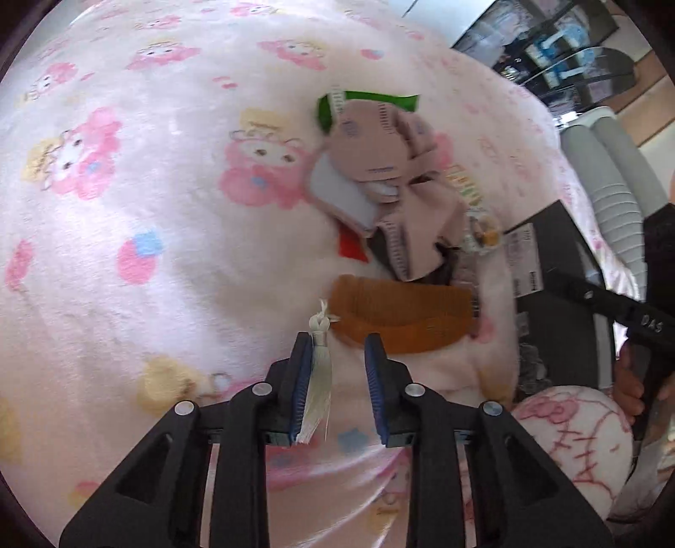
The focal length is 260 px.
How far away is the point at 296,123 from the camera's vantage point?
0.606ft

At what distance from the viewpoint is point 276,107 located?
18.1cm

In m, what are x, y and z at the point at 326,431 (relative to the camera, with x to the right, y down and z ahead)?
(-0.005, 0.091, 0.132)

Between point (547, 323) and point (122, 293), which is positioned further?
point (547, 323)

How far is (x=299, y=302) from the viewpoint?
145mm

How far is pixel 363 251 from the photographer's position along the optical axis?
0.18 metres

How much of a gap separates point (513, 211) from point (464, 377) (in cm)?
29.3

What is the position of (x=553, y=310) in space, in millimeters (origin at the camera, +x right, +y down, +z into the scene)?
(251, 40, 218)

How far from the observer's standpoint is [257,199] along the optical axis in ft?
0.49

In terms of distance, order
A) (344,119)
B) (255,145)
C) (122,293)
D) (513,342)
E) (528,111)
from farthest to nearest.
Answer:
(528,111) > (513,342) > (344,119) > (255,145) > (122,293)

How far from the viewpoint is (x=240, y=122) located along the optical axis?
16.0 centimetres

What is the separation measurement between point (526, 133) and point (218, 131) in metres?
0.95

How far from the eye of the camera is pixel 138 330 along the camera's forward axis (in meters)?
0.10

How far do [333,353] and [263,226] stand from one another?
8.6 cm

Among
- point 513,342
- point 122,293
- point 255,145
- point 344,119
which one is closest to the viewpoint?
point 122,293

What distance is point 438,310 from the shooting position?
18.8 centimetres

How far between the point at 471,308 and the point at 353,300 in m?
0.12

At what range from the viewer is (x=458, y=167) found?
279 millimetres

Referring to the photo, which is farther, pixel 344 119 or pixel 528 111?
pixel 528 111

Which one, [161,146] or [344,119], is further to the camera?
[344,119]

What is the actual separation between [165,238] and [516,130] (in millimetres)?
911

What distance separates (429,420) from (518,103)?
3.987 ft

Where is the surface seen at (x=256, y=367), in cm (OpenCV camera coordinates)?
(-4.1, 4.8, 12.5)
